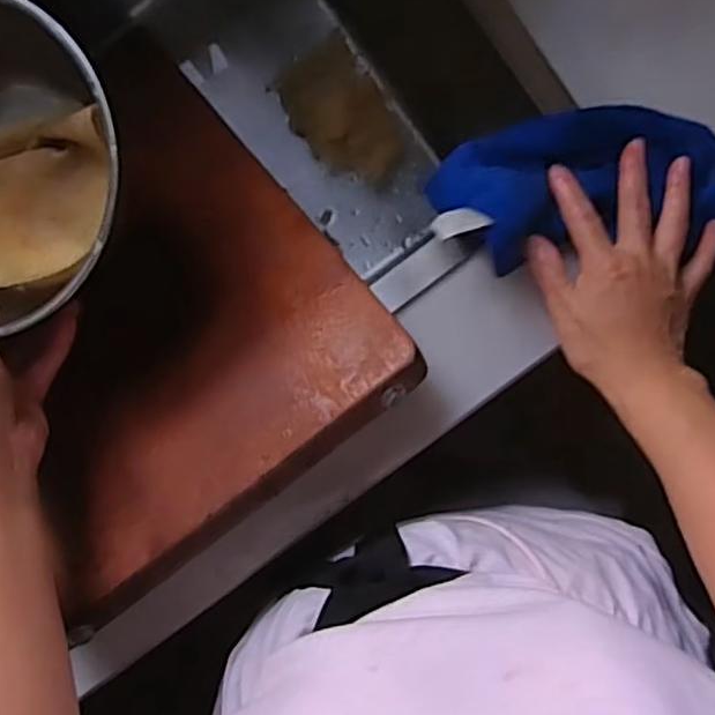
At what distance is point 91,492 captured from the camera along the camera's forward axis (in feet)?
1.567

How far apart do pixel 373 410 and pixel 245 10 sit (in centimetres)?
45.3

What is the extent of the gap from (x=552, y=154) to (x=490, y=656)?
34.6 cm

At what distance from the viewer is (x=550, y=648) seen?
0.869 ft

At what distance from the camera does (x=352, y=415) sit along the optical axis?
1.468 ft

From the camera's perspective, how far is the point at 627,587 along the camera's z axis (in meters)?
0.437

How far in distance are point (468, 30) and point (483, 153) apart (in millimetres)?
98

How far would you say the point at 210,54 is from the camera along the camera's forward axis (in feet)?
2.338

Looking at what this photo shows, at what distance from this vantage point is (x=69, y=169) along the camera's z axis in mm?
491

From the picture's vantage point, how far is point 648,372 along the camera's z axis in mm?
448

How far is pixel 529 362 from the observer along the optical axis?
1.691 ft

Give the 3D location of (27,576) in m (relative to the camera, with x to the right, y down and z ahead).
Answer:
(-0.171, 0.114, 0.378)

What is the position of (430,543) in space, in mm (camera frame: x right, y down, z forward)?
(43, 113, 444)

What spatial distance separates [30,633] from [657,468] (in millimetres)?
352

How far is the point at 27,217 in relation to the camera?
19.11 inches

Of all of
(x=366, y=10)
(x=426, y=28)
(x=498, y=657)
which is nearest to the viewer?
(x=498, y=657)

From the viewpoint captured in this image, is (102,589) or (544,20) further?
(544,20)

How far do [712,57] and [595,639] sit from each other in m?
0.434

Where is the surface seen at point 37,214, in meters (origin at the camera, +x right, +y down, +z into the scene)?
(-0.205, -0.089, 0.486)

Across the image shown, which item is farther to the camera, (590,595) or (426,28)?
(426,28)

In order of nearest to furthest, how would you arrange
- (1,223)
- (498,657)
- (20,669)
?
(498,657) → (20,669) → (1,223)

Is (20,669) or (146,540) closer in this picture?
(20,669)

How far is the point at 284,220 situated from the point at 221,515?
0.696 ft
